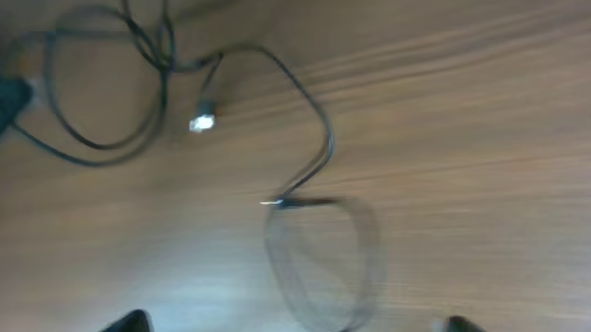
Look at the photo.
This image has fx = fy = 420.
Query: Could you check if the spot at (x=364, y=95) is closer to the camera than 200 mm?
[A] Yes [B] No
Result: [B] No
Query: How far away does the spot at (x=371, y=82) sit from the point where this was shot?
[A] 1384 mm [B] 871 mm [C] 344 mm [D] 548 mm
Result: [C] 344 mm
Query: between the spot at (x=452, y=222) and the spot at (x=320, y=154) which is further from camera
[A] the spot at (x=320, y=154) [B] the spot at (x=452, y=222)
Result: [A] the spot at (x=320, y=154)
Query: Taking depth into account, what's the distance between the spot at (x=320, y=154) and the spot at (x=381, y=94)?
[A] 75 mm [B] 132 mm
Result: [A] 75 mm
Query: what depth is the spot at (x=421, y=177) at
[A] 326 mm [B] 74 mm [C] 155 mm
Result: [A] 326 mm
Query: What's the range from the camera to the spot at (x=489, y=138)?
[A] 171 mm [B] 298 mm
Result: [B] 298 mm
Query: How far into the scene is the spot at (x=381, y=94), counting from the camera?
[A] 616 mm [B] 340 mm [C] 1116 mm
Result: [B] 340 mm
